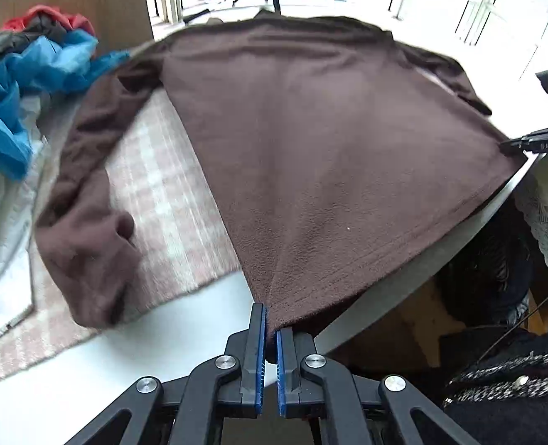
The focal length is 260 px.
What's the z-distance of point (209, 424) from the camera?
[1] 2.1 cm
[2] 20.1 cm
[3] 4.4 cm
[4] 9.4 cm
[3] 4.4 cm
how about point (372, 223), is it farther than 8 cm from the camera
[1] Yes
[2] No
[1] Yes
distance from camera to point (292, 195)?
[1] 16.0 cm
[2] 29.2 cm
[1] 16.0 cm
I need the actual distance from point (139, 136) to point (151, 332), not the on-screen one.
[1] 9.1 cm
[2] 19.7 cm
[2] 19.7 cm
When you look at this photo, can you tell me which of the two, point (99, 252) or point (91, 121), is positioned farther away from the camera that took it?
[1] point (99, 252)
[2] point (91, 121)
[2] point (91, 121)
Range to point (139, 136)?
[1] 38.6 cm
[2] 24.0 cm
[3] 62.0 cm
[2] 24.0 cm
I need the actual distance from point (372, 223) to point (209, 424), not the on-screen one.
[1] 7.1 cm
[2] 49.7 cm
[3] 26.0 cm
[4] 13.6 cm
[4] 13.6 cm
